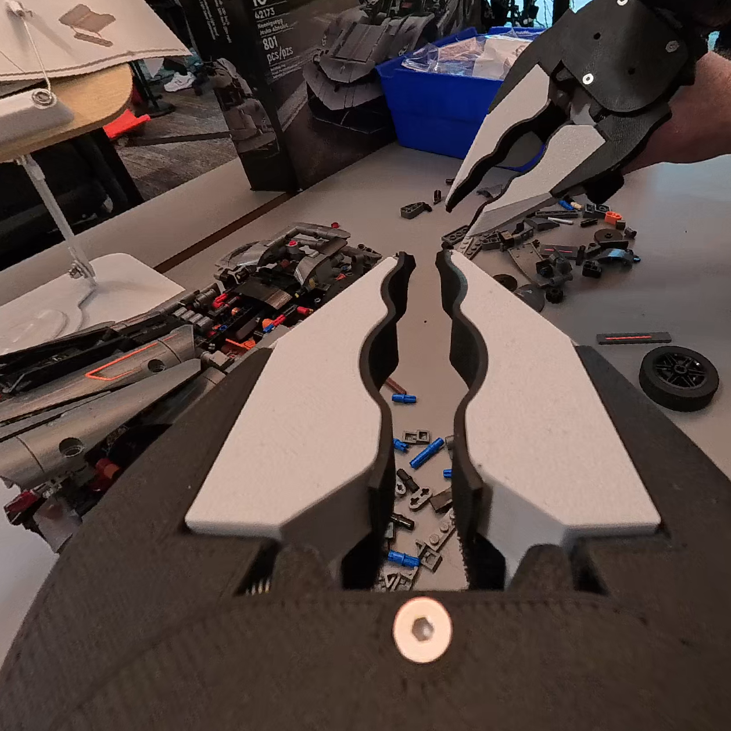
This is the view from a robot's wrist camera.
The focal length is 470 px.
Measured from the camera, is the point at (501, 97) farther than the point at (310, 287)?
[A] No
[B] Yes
A
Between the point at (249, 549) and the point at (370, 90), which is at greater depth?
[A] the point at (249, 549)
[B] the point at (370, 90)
B
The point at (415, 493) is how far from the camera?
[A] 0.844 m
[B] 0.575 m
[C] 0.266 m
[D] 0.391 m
C
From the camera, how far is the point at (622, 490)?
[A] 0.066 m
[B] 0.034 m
A
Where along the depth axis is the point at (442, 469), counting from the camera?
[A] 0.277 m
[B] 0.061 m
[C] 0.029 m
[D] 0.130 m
A
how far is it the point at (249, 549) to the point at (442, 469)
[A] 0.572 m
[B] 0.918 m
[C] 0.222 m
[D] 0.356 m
C
